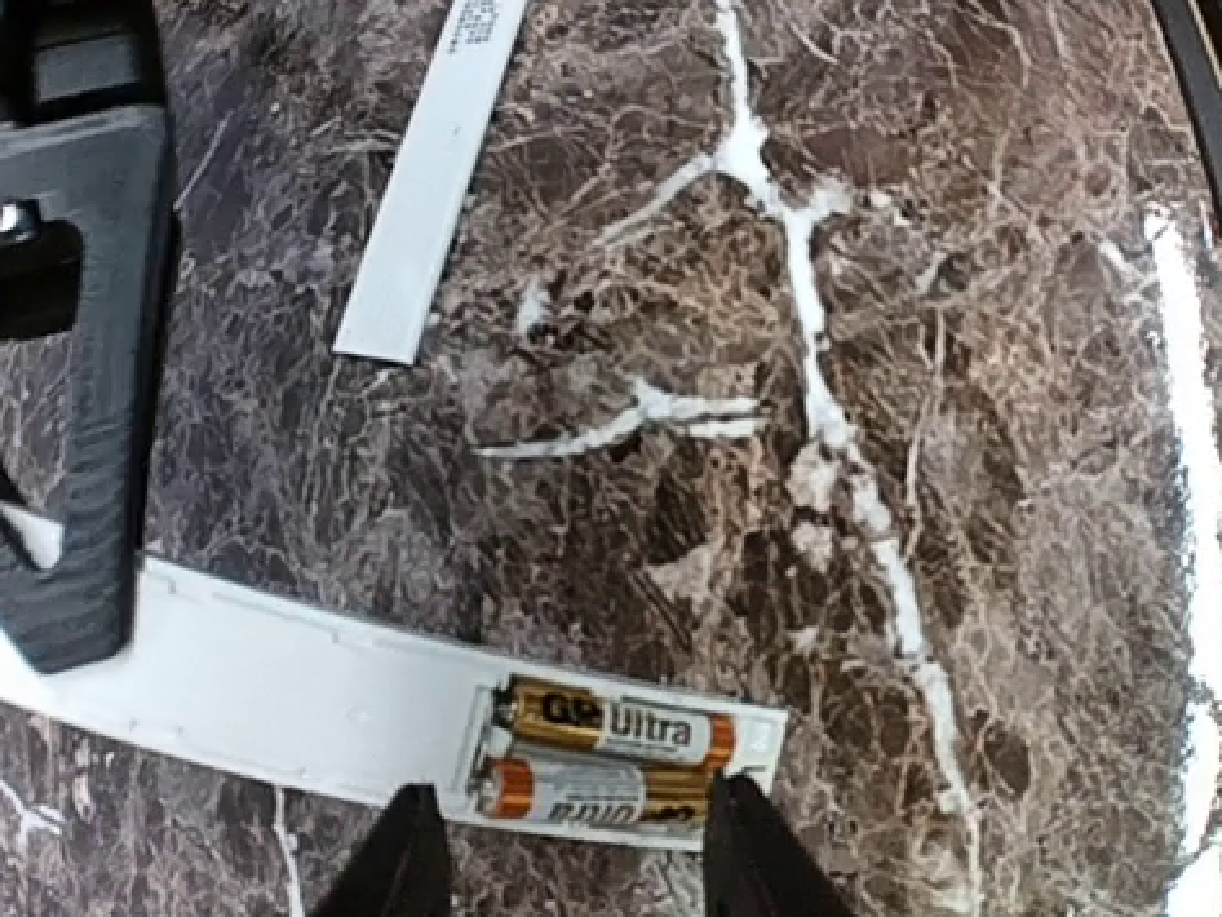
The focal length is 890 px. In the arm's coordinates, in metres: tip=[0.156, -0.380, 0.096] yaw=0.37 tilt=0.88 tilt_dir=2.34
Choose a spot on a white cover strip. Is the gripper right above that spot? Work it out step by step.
White cover strip: at (414, 228)
Where the gripper would land: (733, 759)
Offset right in the image ~ -0.088 m
Offset up in the image ~ 0.140 m
Image right, in the arm's axes = (cos(yaw), sin(yaw)) = (cos(0.37), sin(0.37)) = (0.932, 0.362)
Image up, in the arm's axes = (-sin(yaw), cos(yaw)) = (-0.362, 0.932)
Move = offset right * image right + offset up * image up = -0.088 * (0.932, 0.362) + 0.140 * (-0.362, 0.932) = (-0.133, 0.099) m
New position = tip + move = (0.156, -0.380) + (-0.133, 0.099) = (0.023, -0.281) m
Distance to move = sqrt((-0.133)**2 + 0.099**2) = 0.166 m
Lined up (within 0.02 m)? 0.166 >= 0.02, so no
